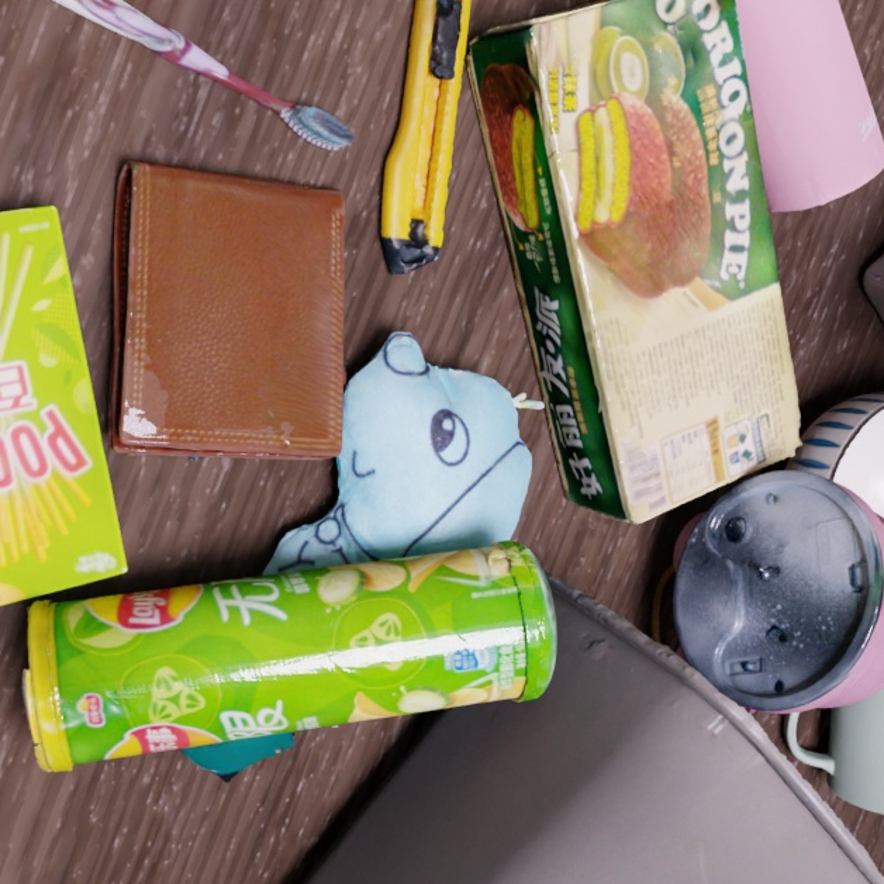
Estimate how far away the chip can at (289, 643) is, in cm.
55.1
